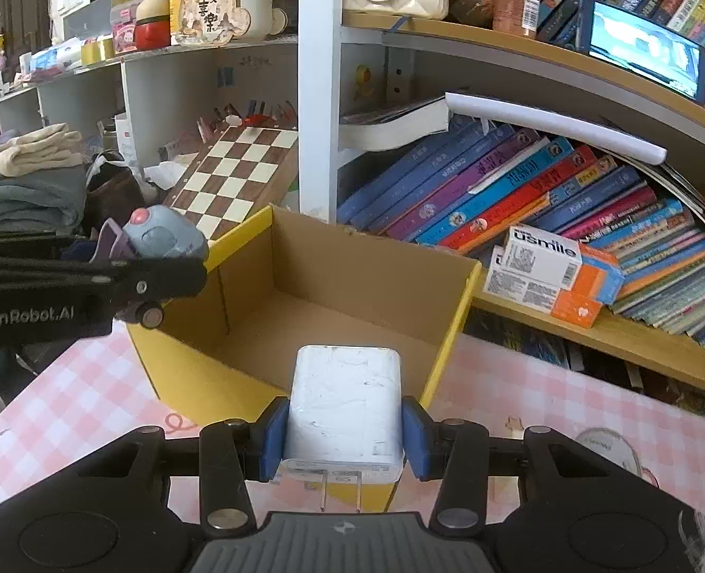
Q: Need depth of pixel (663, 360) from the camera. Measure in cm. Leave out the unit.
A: 37.3
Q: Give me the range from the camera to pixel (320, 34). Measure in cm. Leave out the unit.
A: 33.0
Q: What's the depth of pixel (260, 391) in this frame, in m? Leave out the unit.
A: 0.237
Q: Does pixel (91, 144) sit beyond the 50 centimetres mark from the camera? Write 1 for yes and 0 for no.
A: 1
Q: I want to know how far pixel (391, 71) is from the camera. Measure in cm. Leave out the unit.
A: 57.6
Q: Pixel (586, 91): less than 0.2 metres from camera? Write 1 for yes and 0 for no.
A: 0
